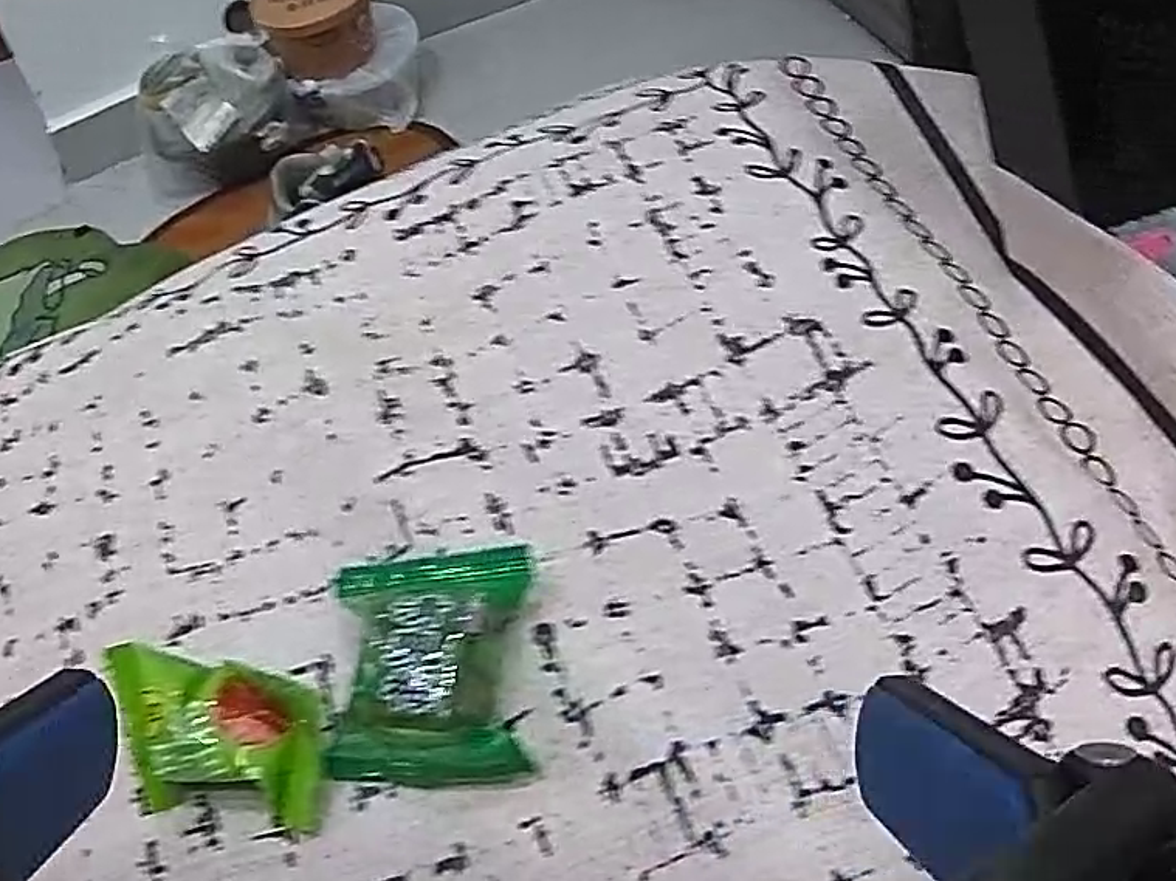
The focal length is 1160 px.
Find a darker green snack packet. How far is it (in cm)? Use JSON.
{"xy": [419, 720], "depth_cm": 25.7}
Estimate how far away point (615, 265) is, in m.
0.36
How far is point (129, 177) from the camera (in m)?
1.31
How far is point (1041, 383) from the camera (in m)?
0.29
